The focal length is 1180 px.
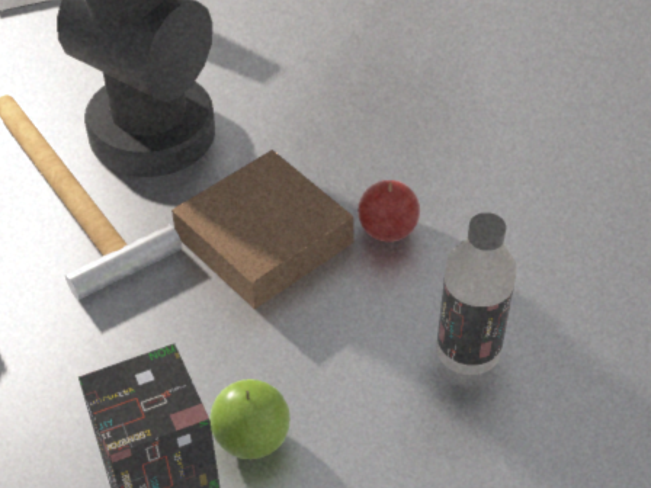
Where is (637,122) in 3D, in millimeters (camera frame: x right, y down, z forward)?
(335, -131, 1268)

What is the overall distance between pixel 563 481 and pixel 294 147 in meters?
0.463

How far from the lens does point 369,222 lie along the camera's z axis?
112.6cm

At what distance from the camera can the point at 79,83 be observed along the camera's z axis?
1.310 meters

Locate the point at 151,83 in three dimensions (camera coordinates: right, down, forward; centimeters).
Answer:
(-16.2, -14.9, 111.6)

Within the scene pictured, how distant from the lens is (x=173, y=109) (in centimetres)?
119.8

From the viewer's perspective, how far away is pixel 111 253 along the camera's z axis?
1.115 metres

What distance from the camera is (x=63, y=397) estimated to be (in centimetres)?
103.8

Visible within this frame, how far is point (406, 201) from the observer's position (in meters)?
1.122

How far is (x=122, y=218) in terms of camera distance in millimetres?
1178

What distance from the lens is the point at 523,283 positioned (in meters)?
1.121

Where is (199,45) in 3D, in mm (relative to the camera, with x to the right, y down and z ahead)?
(-121, -191, 1158)

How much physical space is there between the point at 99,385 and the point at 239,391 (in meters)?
0.187

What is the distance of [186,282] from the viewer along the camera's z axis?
112.3 centimetres
